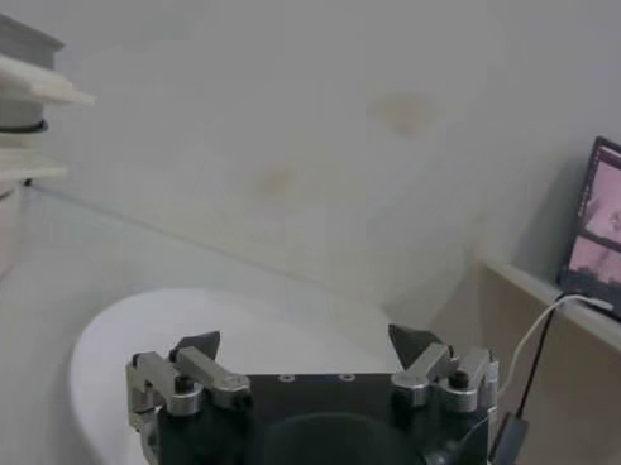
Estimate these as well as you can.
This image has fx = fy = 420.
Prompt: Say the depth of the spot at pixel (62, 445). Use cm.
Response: 24.1 cm

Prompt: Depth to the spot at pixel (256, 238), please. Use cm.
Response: 69.7 cm

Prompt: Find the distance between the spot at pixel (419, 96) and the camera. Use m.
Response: 0.693 m

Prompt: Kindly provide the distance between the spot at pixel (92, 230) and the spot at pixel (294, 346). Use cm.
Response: 32.5 cm

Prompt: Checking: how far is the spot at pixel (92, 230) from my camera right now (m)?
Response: 0.557 m

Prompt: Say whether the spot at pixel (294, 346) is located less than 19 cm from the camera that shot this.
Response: no

